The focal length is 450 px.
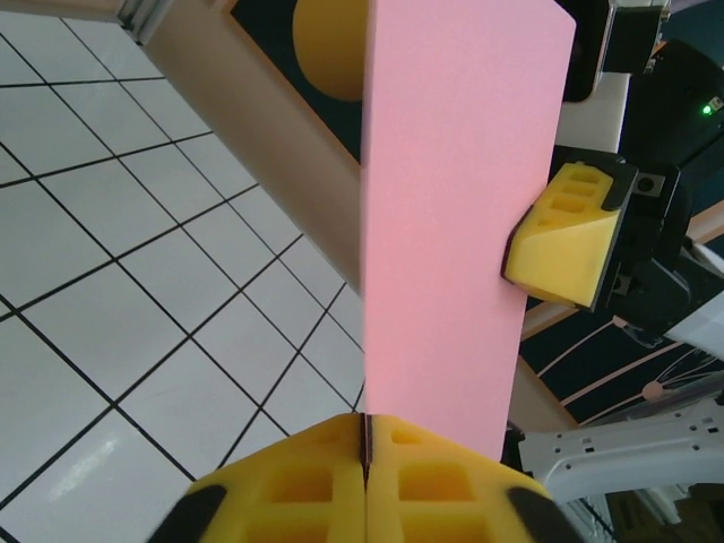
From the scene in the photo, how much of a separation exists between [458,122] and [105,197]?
0.448m

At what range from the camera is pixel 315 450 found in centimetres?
7.4

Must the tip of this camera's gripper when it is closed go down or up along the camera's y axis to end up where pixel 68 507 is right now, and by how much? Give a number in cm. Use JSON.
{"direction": "down", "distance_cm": 11.9}

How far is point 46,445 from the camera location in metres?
0.301

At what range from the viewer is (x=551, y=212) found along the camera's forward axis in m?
0.149

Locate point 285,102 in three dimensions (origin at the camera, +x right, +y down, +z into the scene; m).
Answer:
(-0.117, -0.271, 0.704)

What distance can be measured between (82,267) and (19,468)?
0.560ft

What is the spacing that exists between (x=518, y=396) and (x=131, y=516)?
66.6 cm

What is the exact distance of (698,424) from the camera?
40.4cm

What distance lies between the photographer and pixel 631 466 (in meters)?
0.408

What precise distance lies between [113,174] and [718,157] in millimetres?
518

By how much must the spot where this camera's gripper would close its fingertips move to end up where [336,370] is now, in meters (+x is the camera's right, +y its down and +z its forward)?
(-0.031, 0.088, 0.477)

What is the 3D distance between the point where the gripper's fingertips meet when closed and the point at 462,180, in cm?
6.5

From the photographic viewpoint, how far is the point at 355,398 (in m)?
0.567

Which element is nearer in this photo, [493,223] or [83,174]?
[493,223]

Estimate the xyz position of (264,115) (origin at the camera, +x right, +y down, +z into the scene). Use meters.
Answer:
(-0.154, -0.255, 0.720)

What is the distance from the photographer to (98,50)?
571 millimetres

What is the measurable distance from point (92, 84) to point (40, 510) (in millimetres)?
463

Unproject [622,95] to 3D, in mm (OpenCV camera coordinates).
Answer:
(109, -74, 184)

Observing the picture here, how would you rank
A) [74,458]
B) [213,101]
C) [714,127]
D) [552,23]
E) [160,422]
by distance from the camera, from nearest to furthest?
[552,23] < [714,127] < [74,458] < [160,422] < [213,101]

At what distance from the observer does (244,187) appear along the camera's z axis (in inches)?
25.39

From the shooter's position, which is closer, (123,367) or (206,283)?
(123,367)

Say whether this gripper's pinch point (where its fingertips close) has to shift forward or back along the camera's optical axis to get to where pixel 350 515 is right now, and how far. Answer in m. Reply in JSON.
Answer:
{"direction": "back", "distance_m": 0.037}

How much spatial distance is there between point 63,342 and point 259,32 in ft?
1.777

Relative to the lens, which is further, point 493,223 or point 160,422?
point 160,422

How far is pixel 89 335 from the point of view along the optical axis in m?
0.363

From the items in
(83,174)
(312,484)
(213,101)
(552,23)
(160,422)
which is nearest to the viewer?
(312,484)
